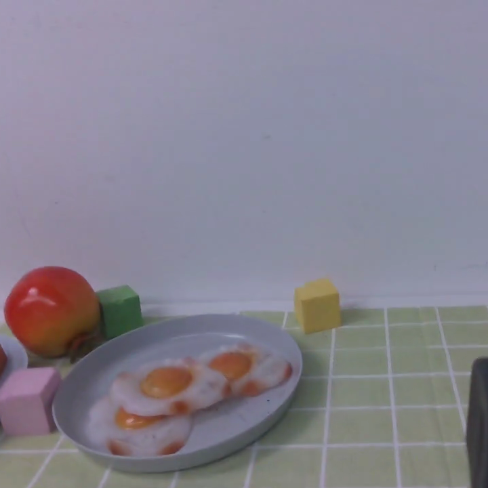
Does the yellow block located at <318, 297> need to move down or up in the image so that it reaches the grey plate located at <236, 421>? Down
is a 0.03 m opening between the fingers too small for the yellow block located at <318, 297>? Yes
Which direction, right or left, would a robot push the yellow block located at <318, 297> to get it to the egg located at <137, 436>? Left
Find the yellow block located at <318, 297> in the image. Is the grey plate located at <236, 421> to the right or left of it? Left
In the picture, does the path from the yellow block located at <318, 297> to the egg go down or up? Down
